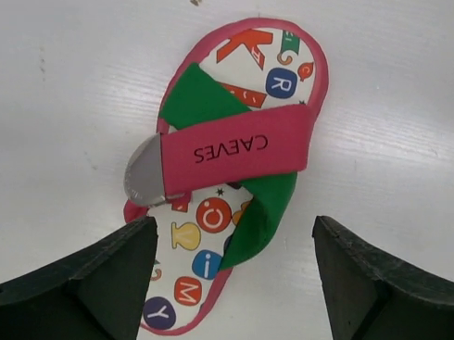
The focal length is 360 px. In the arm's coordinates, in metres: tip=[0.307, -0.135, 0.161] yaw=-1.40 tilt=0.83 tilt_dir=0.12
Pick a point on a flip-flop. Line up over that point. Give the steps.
Flip-flop: at (214, 177)
Going straight down, the gripper lands at: (232, 194)
Gap right in the picture: about -0.012 m
Gap up in the picture: about 0.015 m
Picture right, in the arm's axes = (cos(yaw), sin(yaw)) = (cos(-1.40), sin(-1.40)) = (0.170, -0.985)
Picture up, in the arm's axes = (-sin(yaw), cos(yaw)) = (0.985, 0.170)
Move = gap right * picture right + gap up * picture up = -0.012 * (0.170, -0.985) + 0.015 * (0.985, 0.170) = (0.013, 0.014) m
New position = tip + move = (0.307, -0.135) + (0.013, 0.014) = (0.320, -0.121) m
Length of the move = sqrt(0.013^2 + 0.014^2) = 0.019 m
Already lined up (within 0.02 m)? 0.019 < 0.02, so yes
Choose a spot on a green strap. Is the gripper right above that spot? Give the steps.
Green strap: at (197, 99)
Going straight down, the gripper lands at: (232, 194)
Gap right in the picture: about -0.023 m
Gap up in the picture: about 0.066 m
Picture right, in the arm's axes = (cos(yaw), sin(yaw)) = (cos(-1.40), sin(-1.40)) = (0.170, -0.985)
Picture up, in the arm's axes = (-sin(yaw), cos(yaw)) = (0.985, 0.170)
Move = gap right * picture right + gap up * picture up = -0.023 * (0.170, -0.985) + 0.066 * (0.985, 0.170) = (0.061, 0.034) m
New position = tip + move = (0.307, -0.135) + (0.061, 0.034) = (0.368, -0.101) m
Length of the move = sqrt(0.061^2 + 0.034^2) = 0.070 m
Lined up (within 0.02 m)? 0.070 >= 0.02, so no
